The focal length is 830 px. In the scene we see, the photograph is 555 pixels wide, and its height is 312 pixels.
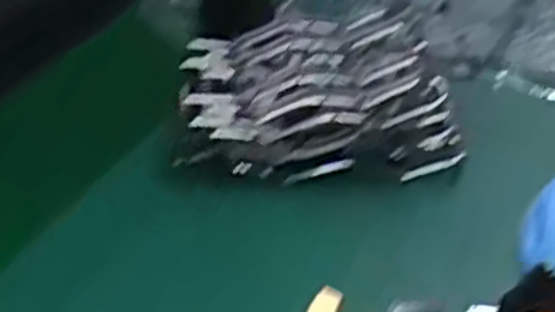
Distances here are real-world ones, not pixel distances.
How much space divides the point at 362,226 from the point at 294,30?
0.139 metres

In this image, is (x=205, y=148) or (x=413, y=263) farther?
(x=413, y=263)

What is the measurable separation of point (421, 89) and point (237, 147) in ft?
0.373

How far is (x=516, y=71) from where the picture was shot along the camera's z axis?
0.603 m

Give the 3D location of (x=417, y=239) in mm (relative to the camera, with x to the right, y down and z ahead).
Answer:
(96, 57, 572)

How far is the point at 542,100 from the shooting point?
590 millimetres

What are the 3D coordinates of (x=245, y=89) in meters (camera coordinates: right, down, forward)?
(-0.021, -0.043, 0.545)

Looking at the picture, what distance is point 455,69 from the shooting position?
568 mm

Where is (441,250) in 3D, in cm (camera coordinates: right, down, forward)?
(11.4, 6.6, 57.7)

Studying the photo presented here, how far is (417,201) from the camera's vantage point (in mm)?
537

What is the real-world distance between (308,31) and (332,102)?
2.93 inches

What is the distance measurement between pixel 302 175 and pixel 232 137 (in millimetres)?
49

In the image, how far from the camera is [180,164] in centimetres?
52.1

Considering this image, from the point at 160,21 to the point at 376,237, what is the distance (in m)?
0.268

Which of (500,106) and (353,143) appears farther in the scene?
(500,106)

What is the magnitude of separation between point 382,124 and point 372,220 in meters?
0.083

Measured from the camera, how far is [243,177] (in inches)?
20.42

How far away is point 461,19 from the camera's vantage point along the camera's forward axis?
2.077ft

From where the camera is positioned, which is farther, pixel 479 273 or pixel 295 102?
pixel 479 273

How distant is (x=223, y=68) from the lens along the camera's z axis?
0.549 meters

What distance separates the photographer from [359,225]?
0.568 m
